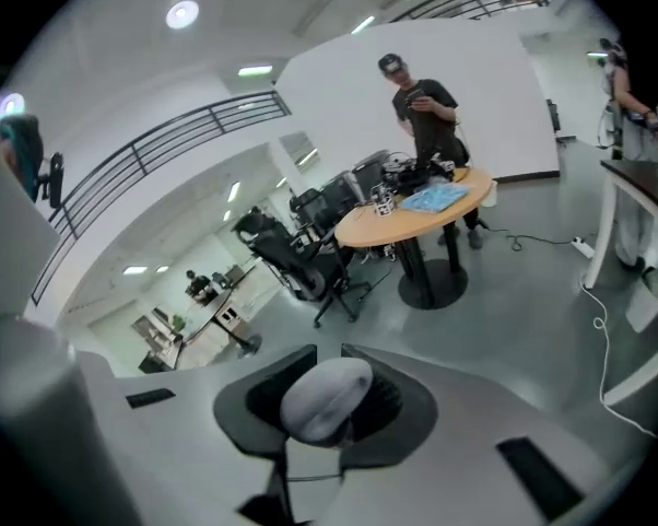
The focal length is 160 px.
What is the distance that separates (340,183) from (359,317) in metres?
2.54

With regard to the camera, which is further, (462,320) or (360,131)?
(360,131)

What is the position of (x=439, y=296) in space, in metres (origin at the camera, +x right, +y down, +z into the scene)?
(0.841, 0.256, 1.109)

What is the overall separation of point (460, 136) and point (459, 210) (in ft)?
7.62

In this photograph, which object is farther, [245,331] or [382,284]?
[245,331]

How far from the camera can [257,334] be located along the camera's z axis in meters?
2.15

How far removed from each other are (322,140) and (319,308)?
3.52 metres

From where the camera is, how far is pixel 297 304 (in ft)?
7.25

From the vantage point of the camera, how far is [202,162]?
7.200 ft

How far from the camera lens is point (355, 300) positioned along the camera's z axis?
1648 mm

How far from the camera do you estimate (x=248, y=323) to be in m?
2.59

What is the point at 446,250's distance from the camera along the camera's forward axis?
4.685ft

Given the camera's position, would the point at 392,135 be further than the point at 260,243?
Yes

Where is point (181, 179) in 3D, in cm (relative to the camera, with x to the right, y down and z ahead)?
(-241.8, -137.7, 202.7)

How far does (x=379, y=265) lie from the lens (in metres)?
1.89

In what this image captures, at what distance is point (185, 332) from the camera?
140.8cm

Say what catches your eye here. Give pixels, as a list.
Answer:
- broom handle (321, 395)

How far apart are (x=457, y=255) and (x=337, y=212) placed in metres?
1.90
